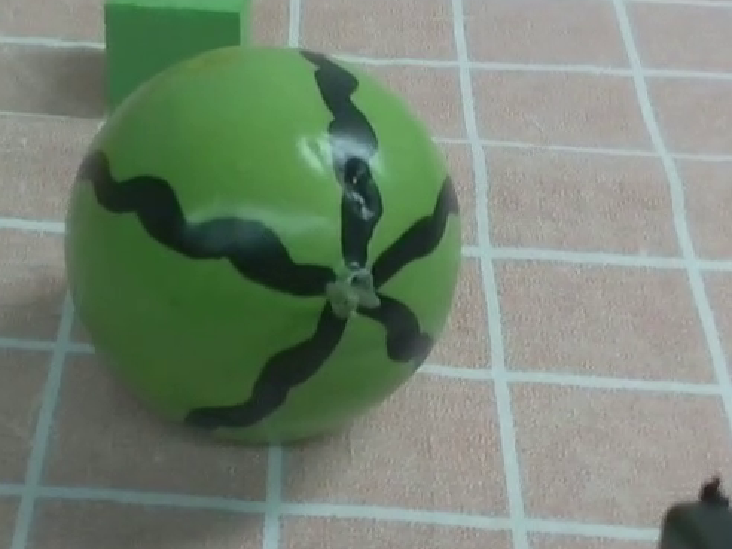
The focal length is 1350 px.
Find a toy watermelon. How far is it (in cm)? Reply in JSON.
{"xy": [259, 223], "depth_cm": 22.8}
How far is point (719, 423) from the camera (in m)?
0.288
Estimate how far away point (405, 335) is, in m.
0.243
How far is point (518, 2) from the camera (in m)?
0.411
